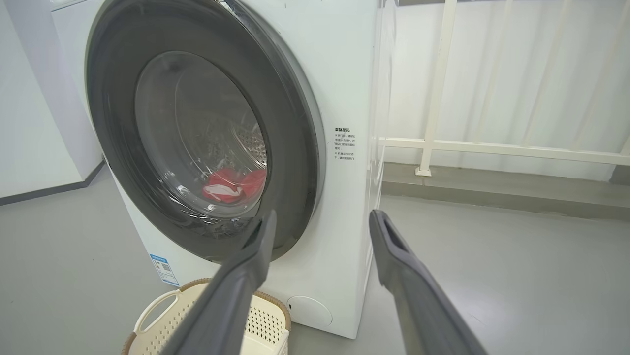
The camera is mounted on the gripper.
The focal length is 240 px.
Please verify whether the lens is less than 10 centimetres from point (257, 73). No.
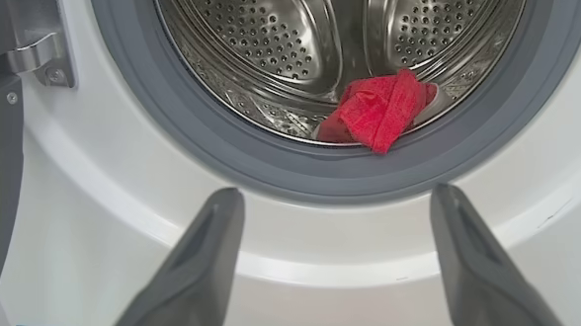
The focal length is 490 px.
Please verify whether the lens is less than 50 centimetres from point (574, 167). Yes.
